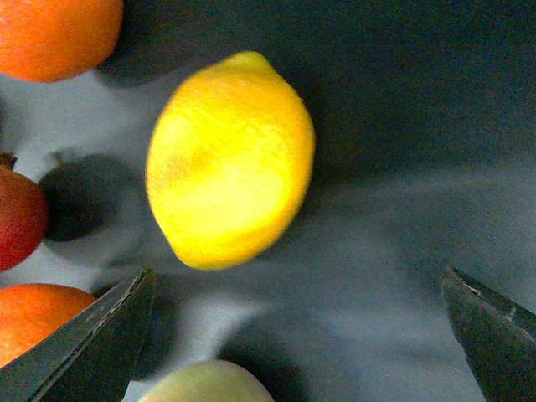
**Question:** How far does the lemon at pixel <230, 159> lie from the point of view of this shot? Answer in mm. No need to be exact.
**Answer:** 113

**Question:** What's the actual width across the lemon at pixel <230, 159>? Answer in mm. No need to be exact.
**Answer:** 71

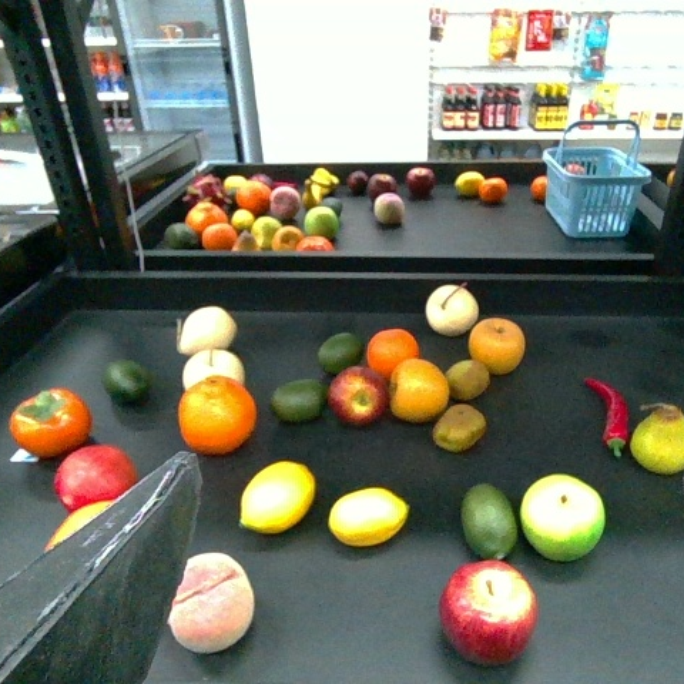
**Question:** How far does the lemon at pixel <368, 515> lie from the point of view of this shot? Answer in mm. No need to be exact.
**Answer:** 585

